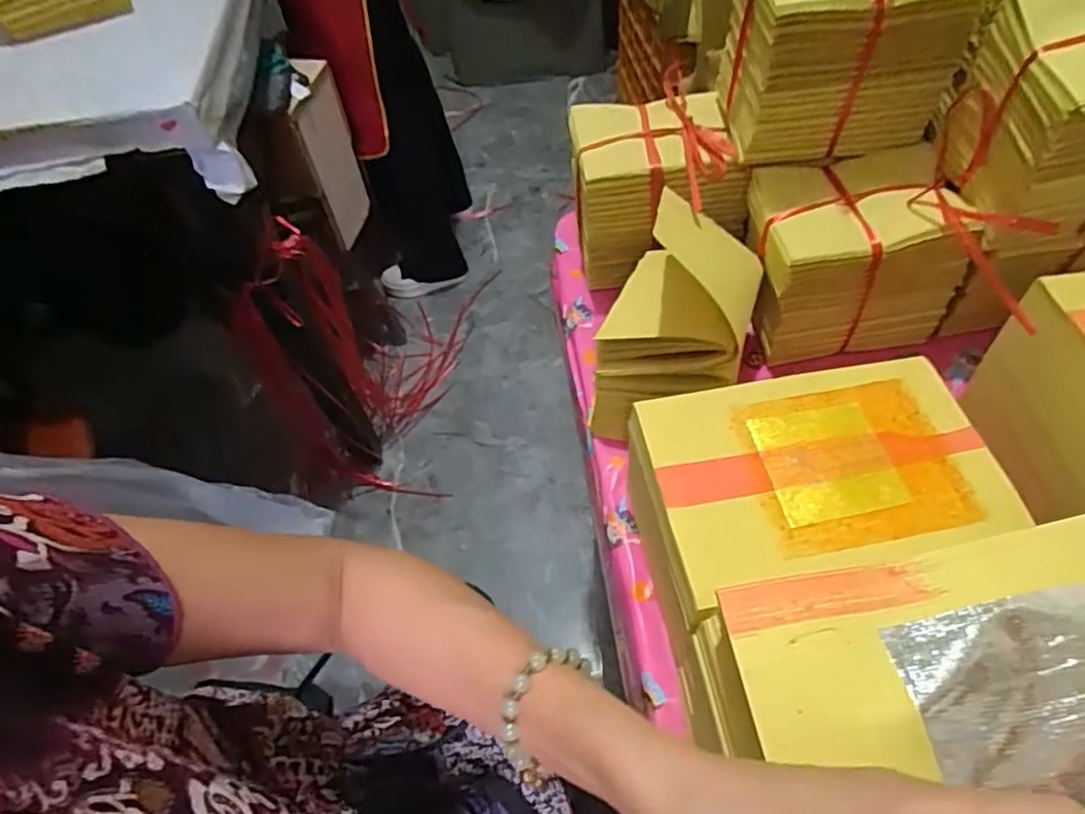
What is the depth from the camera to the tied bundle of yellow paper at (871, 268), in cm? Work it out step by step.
Edges: (758, 298), (969, 265)
Actual size across the view ≈ 20.0 cm
Size in the image = √((969 - 758)² + (298 - 265)²) = 214 px
Focal length ≈ 660 px
Depth = focal length × actual size / size in the image = 660 × 20.0 / 214 = 61.7 cm
